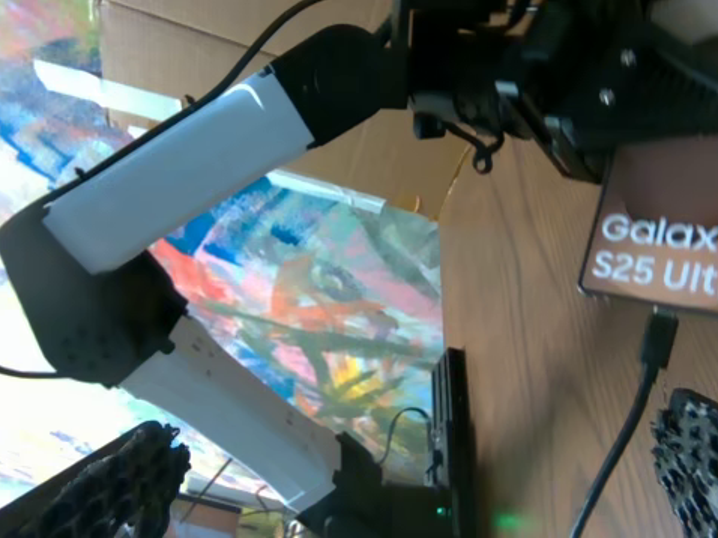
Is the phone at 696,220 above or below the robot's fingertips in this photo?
above
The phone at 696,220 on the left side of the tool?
nope
